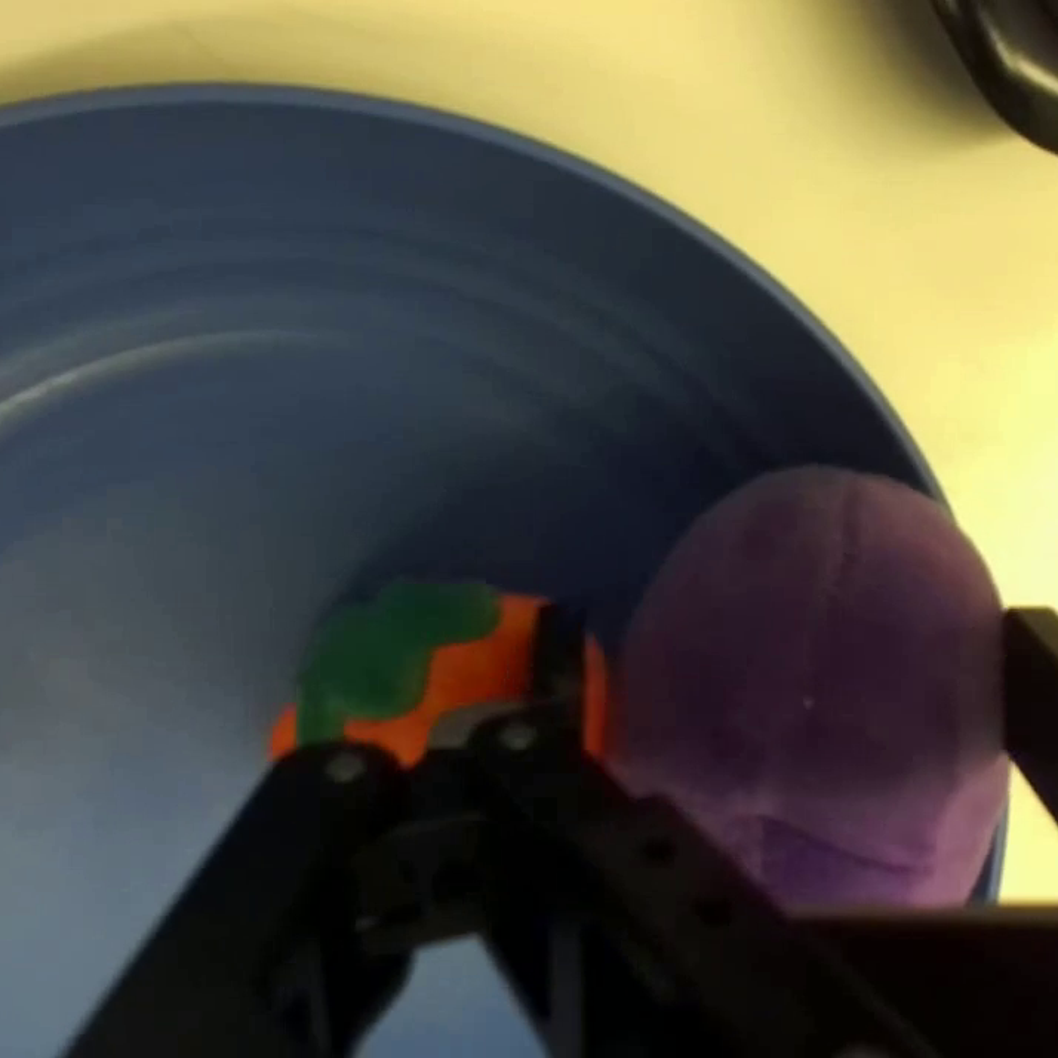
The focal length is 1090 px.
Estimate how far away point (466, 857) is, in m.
0.12
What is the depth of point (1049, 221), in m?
0.21
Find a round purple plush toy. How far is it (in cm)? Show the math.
Location: (812, 734)
Endpoints: (609, 689), (1000, 689)
Size in pixels = 1000 − 609 = 391 px
Actual size ≈ 5.8 cm
Distance from the camera = focal length × actual size ÷ size in pixels = 1090 × 5.8 ÷ 391 = 16.2 cm
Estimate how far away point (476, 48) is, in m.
0.18
